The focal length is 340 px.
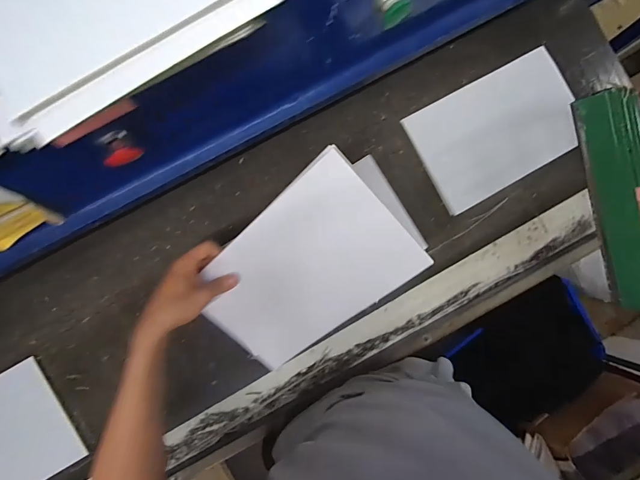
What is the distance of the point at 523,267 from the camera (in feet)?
2.105

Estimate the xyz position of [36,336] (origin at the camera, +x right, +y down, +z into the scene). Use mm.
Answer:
(-485, 165, 582)

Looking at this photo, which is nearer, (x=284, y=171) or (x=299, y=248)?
(x=299, y=248)

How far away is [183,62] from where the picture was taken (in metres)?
0.247

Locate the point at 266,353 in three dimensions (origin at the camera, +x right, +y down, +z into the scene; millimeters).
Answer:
(-81, 173, 517)

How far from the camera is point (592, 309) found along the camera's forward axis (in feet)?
5.219

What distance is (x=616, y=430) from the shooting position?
46.17 inches

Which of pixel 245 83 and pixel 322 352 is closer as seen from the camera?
pixel 245 83

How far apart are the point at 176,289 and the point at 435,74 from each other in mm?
562

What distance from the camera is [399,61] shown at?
1.647 feet

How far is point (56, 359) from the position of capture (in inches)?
22.82

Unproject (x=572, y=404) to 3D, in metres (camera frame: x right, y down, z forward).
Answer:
(0.951, 0.619, 1.278)

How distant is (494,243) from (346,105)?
375 millimetres

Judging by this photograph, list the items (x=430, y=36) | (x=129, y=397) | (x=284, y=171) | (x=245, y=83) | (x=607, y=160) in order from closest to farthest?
1. (x=607, y=160)
2. (x=129, y=397)
3. (x=245, y=83)
4. (x=430, y=36)
5. (x=284, y=171)

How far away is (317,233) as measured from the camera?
1.503 feet

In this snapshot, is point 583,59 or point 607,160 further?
point 583,59

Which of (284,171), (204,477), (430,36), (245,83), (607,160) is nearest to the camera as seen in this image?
(607,160)

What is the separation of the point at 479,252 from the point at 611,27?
1188 mm

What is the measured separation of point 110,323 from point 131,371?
25.7 centimetres

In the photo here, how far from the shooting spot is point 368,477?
0.280 meters

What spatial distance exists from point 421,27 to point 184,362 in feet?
2.111

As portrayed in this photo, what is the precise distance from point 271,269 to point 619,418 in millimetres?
1434

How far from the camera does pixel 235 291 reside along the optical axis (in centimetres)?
48.2
